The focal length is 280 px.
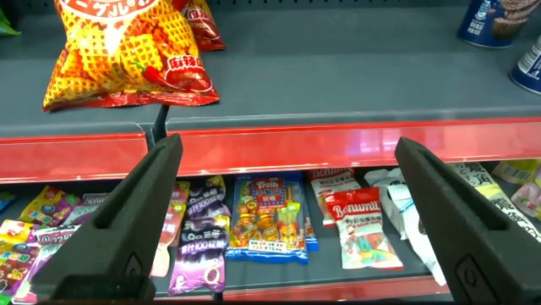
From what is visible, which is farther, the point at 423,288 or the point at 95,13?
the point at 423,288

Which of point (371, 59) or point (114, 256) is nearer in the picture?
point (114, 256)

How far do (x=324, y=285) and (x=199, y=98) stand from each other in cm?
44.0

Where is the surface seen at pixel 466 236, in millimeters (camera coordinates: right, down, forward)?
(57, 23, 80)

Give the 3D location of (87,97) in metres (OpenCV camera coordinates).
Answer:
(-0.163, -0.053, 0.244)

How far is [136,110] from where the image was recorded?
25.0 centimetres

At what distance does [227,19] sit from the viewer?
1.389ft

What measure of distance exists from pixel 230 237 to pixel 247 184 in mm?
137

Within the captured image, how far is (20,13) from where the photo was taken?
43.3 centimetres

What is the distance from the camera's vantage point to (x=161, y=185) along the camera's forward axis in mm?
100

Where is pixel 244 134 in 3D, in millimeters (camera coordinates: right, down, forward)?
(-21, -19, 231)

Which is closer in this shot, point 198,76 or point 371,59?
point 198,76

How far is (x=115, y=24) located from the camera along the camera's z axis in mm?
217

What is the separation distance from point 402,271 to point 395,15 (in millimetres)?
467

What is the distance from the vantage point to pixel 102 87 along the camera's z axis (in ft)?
0.776

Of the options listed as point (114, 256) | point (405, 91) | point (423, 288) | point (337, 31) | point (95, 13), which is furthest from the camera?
point (423, 288)

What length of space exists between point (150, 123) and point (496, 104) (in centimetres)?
32.4

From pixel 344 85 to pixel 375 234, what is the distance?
411 mm

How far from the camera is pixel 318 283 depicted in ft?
1.736

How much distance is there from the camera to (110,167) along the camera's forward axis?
0.793 ft

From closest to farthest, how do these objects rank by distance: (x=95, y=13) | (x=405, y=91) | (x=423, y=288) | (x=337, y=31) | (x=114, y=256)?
(x=114, y=256) < (x=95, y=13) < (x=405, y=91) < (x=337, y=31) < (x=423, y=288)

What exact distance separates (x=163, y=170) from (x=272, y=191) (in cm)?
54.9

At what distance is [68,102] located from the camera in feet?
0.809
